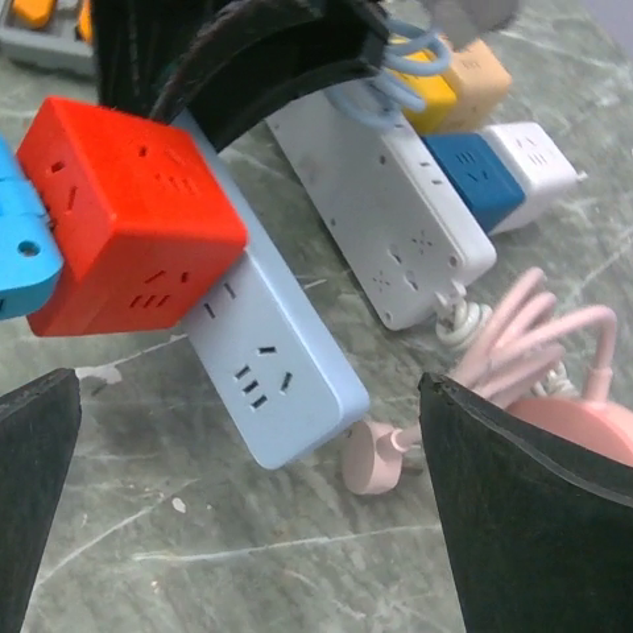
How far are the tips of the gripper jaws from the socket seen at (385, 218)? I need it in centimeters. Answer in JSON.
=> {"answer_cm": 22.3}
